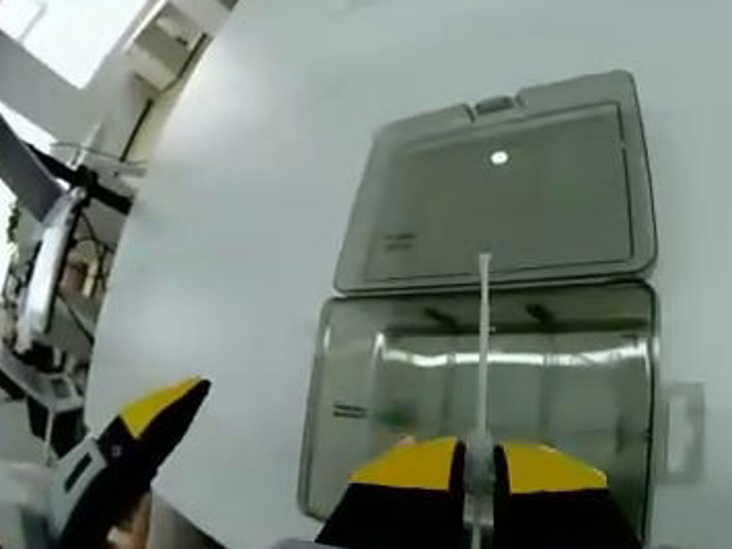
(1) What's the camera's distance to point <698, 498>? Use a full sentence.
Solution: From the viewpoint of this photo, point <698, 498> is 12.4 centimetres away.
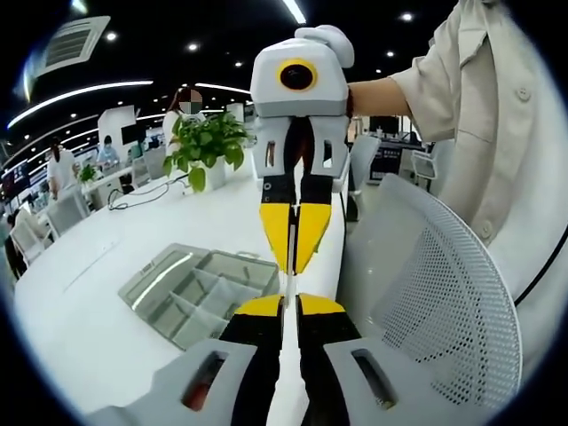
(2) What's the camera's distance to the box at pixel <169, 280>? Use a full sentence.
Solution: From the viewpoint of this photo, the box at pixel <169, 280> is 23.5 centimetres away.
